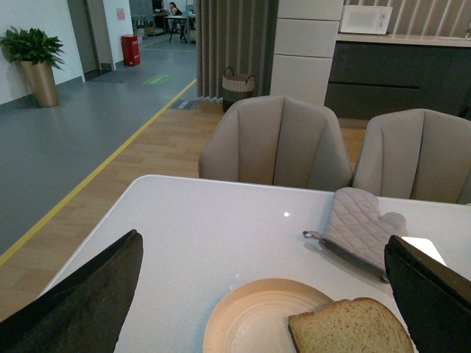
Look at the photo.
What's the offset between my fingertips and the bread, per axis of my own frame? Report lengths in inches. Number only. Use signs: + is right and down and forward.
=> (6, 12, 7)
